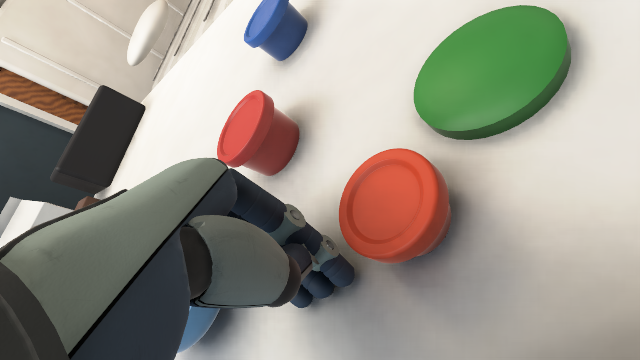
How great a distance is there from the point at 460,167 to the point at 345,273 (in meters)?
0.067

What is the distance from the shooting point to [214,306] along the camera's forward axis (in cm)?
8.3

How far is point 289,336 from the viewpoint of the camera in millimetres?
158

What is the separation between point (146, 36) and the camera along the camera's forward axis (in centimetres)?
176.2

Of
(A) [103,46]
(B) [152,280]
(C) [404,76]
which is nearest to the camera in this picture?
(B) [152,280]

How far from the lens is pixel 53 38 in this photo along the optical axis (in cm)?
185.7

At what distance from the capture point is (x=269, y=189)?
0.229m

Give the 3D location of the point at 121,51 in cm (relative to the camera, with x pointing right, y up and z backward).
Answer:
(-136.3, 88.2, -210.7)

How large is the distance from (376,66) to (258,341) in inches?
7.05

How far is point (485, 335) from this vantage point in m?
0.099

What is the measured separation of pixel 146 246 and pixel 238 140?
0.155m

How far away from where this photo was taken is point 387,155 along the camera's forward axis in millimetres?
123

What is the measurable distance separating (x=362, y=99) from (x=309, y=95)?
0.063 metres

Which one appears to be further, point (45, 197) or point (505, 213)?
point (45, 197)

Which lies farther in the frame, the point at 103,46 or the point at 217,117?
the point at 103,46

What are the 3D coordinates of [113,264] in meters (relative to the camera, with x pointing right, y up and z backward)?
(-0.039, -0.016, -0.058)

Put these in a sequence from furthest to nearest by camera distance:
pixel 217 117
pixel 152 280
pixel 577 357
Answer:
1. pixel 217 117
2. pixel 577 357
3. pixel 152 280

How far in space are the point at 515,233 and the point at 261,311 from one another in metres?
0.141

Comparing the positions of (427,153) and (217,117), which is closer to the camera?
(427,153)

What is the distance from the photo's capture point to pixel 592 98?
0.338 feet

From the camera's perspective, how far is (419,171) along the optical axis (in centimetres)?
10.9

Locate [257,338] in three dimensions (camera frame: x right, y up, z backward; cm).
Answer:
(-3.6, -9.0, -17.5)

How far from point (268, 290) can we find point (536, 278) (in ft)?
0.271
